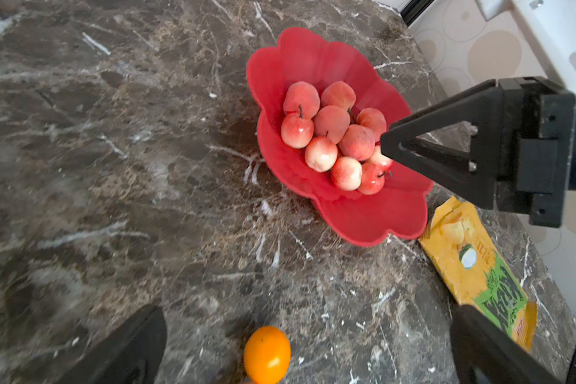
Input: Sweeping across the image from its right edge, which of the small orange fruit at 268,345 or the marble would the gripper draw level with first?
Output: The small orange fruit.
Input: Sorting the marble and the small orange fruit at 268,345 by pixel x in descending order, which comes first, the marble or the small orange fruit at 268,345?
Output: The small orange fruit.
